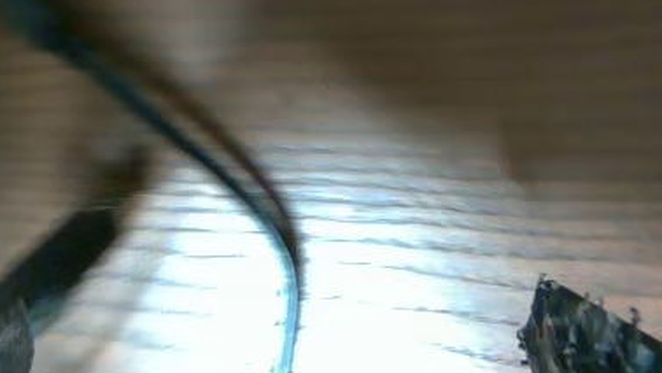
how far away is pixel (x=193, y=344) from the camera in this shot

147 millimetres

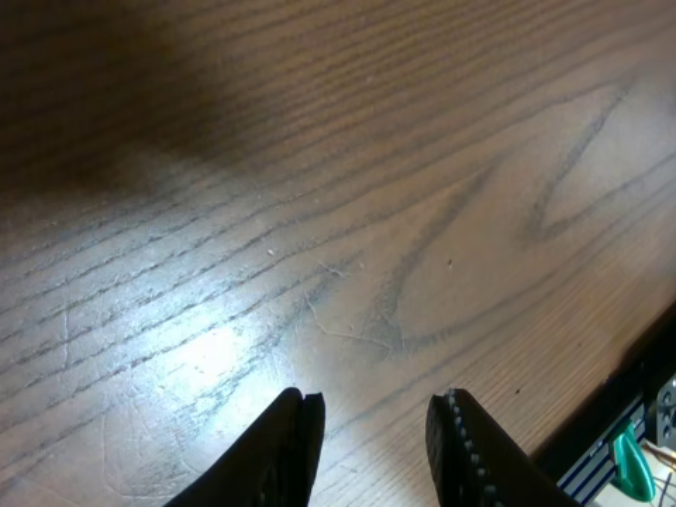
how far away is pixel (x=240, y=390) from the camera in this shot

169 millimetres

